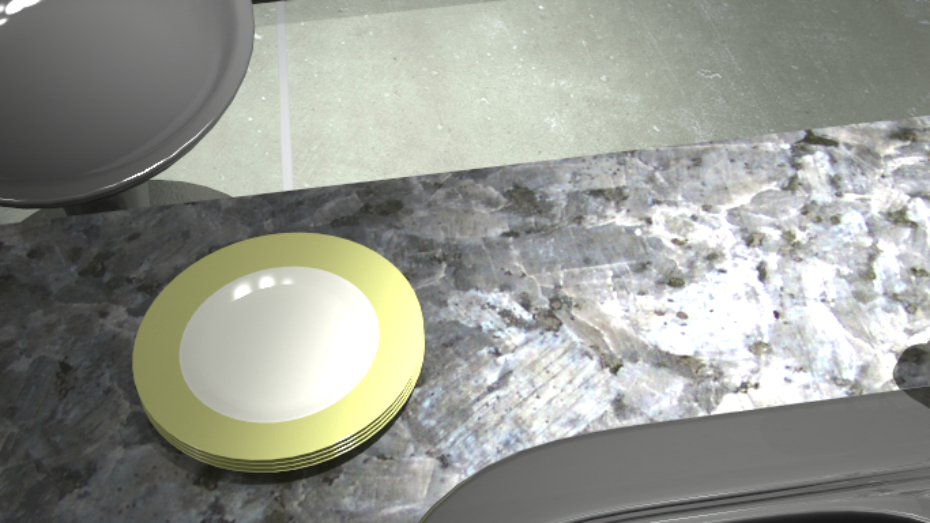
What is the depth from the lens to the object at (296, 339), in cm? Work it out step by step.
Edge pixels: (133, 351), (424, 351)
True size across the line of sight ~ 21.9 cm
Apparent size = 424 - 133 = 291 px
Focal length ~ 1210 px
Distance from the camera = focal length * true size / apparent size = 1210 * 21.9 / 291 = 91.1 cm
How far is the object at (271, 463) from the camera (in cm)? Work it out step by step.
Edge pixels: (150, 422), (419, 374)
True size across the line of sight ~ 20.6 cm
Apparent size = sqrt((419 - 150)**2 + (422 - 374)**2) = 273 px
Distance from the camera = focal length * true size / apparent size = 1210 * 20.6 / 273 = 91.3 cm
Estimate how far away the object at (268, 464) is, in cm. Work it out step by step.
Edge pixels: (151, 423), (419, 374)
True size across the line of sight ~ 20.7 cm
Apparent size = sqrt((419 - 151)**2 + (423 - 374)**2) = 272 px
Distance from the camera = focal length * true size / apparent size = 1210 * 20.7 / 272 = 92.1 cm
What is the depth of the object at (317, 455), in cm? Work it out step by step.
Edge pixels: (150, 420), (420, 370)
True size across the line of sight ~ 20.8 cm
Apparent size = sqrt((420 - 150)**2 + (420 - 370)**2) = 275 px
Distance from the camera = focal length * true size / apparent size = 1210 * 20.8 / 275 = 91.5 cm
